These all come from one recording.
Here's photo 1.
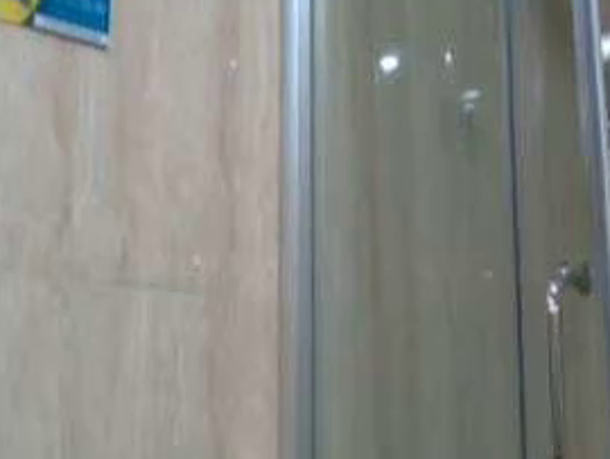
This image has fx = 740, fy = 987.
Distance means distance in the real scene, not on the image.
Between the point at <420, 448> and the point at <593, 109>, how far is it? roughly 30.4 cm
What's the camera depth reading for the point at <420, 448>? roughly 73.7 cm
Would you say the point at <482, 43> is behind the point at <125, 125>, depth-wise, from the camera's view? no
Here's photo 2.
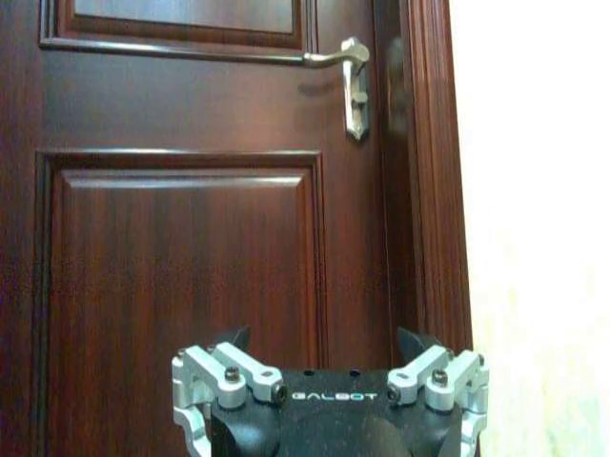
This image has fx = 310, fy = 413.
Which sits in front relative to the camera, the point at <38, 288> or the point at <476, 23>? the point at <38, 288>
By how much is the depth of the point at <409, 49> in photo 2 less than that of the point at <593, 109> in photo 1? 12.8 cm
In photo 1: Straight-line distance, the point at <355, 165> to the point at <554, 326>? roughly 41.1 cm
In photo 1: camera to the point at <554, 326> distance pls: roughly 59.3 cm
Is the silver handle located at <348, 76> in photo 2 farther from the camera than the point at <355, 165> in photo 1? no
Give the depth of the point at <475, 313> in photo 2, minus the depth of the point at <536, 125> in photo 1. -17.9 cm
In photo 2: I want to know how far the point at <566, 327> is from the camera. roughly 49.6 cm
